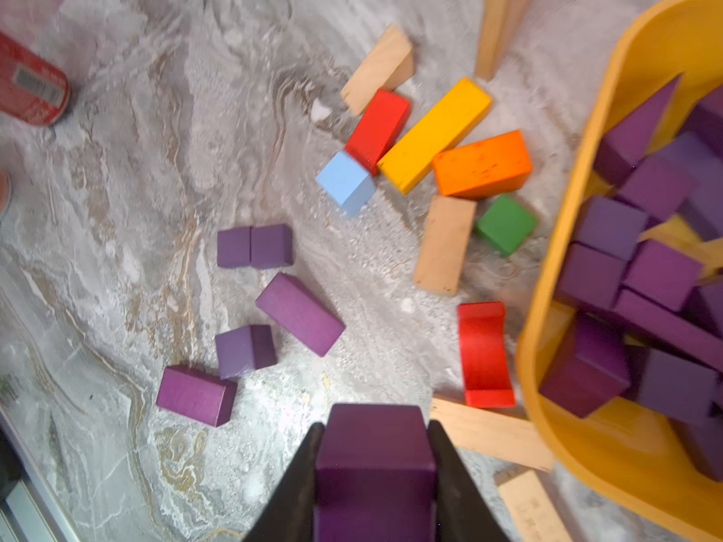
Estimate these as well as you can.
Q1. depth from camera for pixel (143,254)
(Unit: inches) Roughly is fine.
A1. roughly 12 in

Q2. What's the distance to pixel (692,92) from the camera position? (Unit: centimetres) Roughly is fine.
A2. roughly 19 cm

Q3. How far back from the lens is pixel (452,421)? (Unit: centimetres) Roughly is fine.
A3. roughly 20 cm

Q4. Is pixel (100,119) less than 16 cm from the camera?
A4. no

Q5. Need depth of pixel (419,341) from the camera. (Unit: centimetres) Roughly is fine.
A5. roughly 22 cm

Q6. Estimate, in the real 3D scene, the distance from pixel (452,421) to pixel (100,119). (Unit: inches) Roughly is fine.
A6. roughly 17 in

